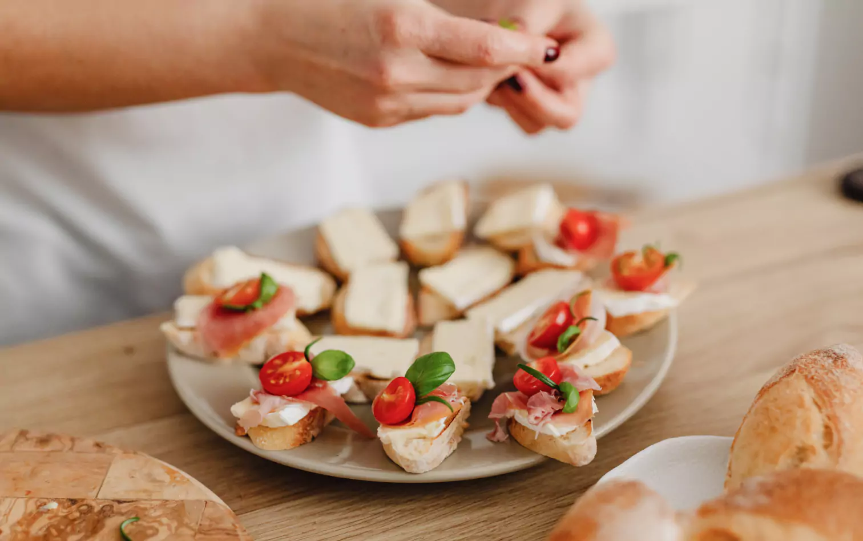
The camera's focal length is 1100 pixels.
The bread slice seen at (252, 266), length end to end?
~100mm

So how long's the white ceramic plate seen at (367, 456)?
~261mm

How far does the bread slice seen at (252, 266) lie from the point of view of this shot?
~758mm

